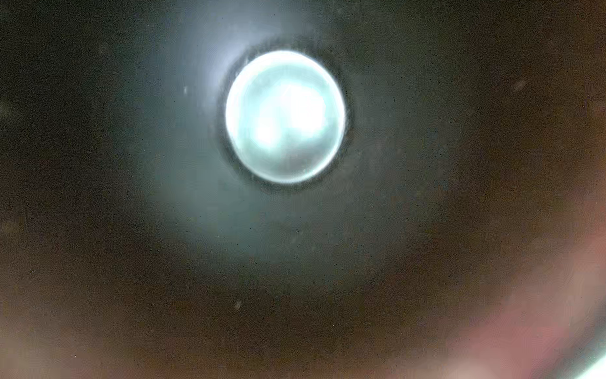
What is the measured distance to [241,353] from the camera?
2.56 inches

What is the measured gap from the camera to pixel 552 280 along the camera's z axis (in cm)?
5.4

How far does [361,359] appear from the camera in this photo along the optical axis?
0.210 ft

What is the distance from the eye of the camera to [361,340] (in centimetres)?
6.6

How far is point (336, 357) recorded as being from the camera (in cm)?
6.5

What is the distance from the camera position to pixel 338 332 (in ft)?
0.238

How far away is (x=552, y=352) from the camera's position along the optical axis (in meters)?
0.047

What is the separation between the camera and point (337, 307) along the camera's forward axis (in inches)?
3.05

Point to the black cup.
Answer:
(285,115)
